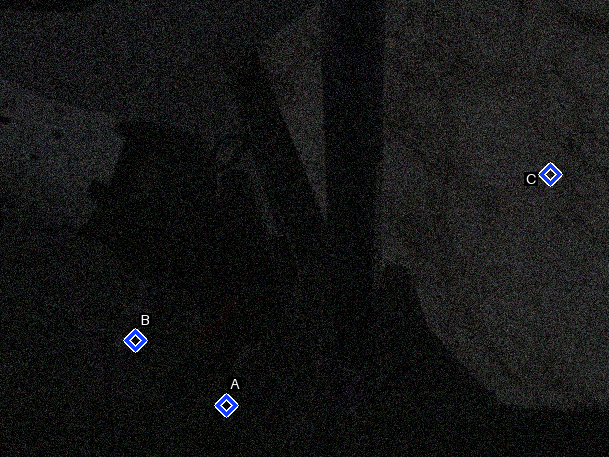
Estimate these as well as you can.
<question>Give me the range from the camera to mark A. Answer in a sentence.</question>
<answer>Looking through the camera, mark A is about 78 millimetres away.</answer>
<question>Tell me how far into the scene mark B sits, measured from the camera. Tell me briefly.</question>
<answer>The depth at mark B is 580 millimetres.</answer>
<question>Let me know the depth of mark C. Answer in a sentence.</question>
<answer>Mark C has a depth from the camera of 447 millimetres.</answer>
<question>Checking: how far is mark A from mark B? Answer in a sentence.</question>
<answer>The distance of mark A from mark B is about 522 millimetres.</answer>
